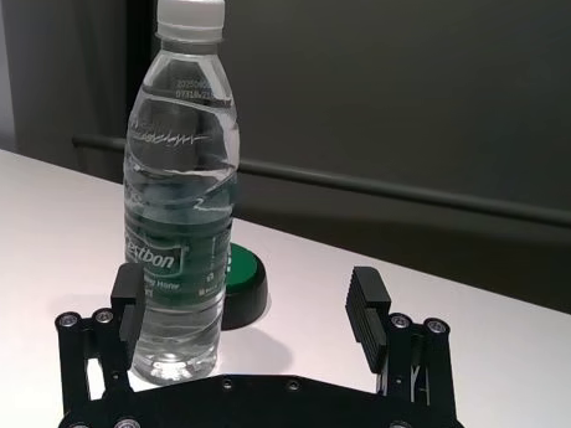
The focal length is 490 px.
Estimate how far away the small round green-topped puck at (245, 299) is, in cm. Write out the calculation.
Actual size ≈ 6.0 cm
Opposite edges: (243, 326), (250, 250)
Size in the image = sqrt((250 - 243)^2 + (326 - 250)^2) = 76 px
Distance from the camera = focal length * actual size / size in the image = 490 * 6.0 / 76 = 38.7 cm
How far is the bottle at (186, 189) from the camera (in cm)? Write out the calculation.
Actual size ≈ 5.6 cm
Opposite edges: (125, 184), (233, 194)
Size in the image = sqrt((233 - 125)^2 + (194 - 184)^2) = 108 px
Distance from the camera = focal length * actual size / size in the image = 490 * 5.6 / 108 = 25.4 cm
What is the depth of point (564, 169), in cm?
77.1
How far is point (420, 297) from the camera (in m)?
0.413
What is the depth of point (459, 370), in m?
0.338
